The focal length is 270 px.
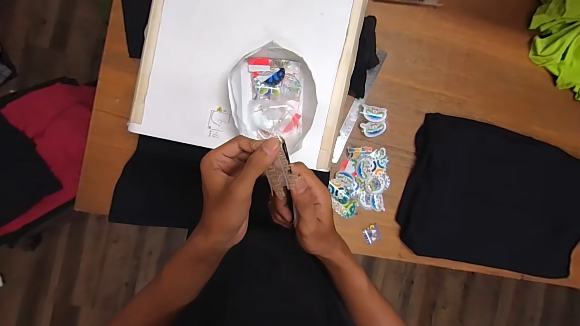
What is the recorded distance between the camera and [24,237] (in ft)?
2.852

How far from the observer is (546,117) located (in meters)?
0.793

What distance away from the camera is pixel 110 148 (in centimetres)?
65.7

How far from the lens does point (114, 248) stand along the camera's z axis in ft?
4.548

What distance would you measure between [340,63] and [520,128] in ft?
2.032

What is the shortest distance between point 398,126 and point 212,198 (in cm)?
61.0

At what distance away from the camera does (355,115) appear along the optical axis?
28.22 inches

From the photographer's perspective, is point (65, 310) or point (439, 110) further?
point (65, 310)

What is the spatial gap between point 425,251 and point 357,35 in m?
0.601

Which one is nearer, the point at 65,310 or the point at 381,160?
the point at 381,160

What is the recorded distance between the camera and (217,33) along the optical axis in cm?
51.0

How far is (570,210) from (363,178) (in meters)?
0.641

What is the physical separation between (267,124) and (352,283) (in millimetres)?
310

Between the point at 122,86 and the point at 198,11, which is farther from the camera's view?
the point at 122,86

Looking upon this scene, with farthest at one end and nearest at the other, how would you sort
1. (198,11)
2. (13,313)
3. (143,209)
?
(13,313)
(143,209)
(198,11)

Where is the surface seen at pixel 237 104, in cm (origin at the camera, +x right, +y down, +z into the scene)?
(-9.2, -10.2, 47.4)

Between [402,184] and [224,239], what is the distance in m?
0.587

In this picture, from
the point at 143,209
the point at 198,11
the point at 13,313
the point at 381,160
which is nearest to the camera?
the point at 198,11

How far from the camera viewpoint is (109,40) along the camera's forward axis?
639 millimetres

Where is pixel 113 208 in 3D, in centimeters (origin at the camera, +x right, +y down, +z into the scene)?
(-42.1, 10.8, 64.5)

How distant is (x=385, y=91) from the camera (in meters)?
0.734

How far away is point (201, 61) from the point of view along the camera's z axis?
0.511 m

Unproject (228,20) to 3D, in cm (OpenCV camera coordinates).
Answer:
(-11.6, -27.0, 51.2)
